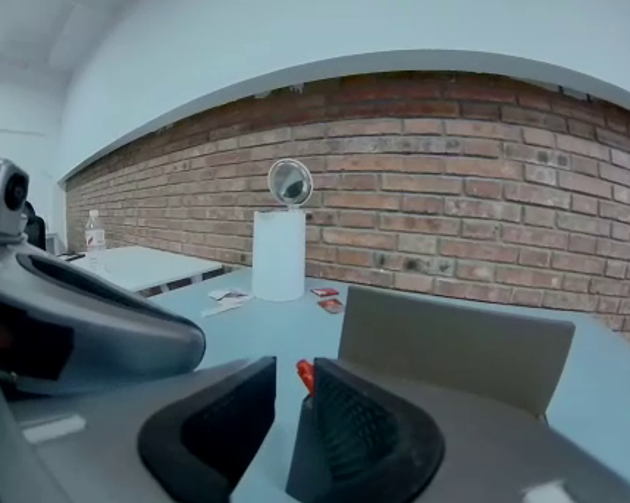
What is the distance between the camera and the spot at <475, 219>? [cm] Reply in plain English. From the viewpoint of this photo, the spot at <475, 219> is 55 centimetres away.
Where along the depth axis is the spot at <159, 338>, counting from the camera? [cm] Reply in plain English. Relative to the camera, the spot at <159, 338> sits at a depth of 7 centimetres.
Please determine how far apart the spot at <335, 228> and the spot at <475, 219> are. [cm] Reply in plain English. The distance from the spot at <335, 228> to the spot at <475, 219> is 41 centimetres.
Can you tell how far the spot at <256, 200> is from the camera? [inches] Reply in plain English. The z-distance from the camera to the spot at <256, 200> is 31 inches.
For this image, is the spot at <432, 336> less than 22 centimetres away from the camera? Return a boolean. True
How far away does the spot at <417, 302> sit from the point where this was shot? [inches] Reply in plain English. The spot at <417, 302> sits 5 inches from the camera.
